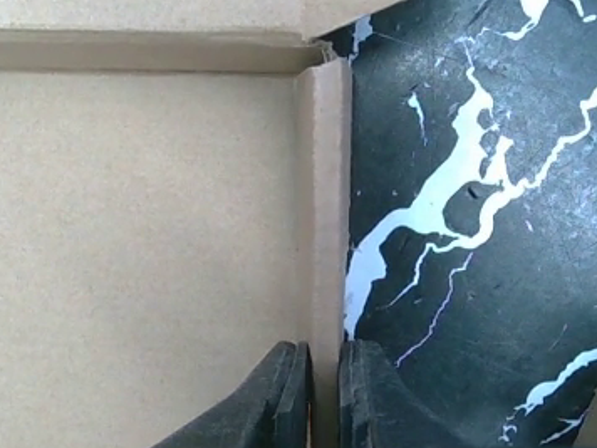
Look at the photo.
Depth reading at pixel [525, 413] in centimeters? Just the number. 15.4
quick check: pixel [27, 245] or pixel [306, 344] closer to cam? pixel [306, 344]
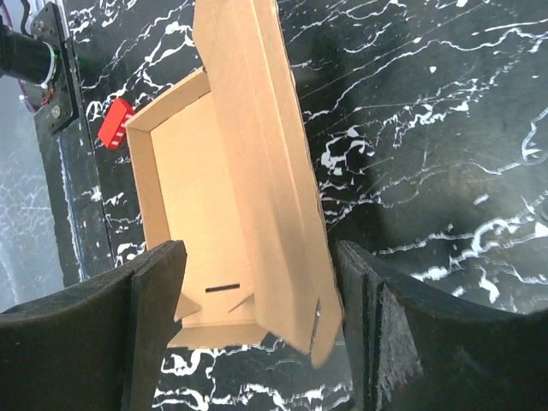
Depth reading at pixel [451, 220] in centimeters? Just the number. 24.3
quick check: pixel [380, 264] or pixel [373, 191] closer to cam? pixel [380, 264]
